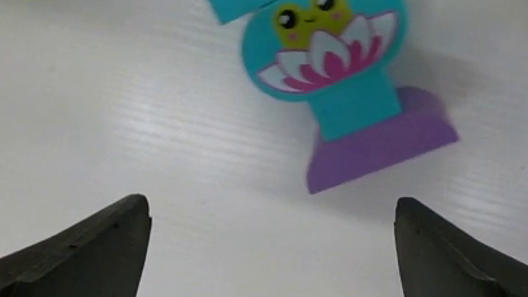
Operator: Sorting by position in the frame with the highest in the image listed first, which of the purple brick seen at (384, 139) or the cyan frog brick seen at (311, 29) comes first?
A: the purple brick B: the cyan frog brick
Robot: B: the cyan frog brick
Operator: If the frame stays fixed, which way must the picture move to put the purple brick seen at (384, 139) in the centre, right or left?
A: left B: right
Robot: A: left
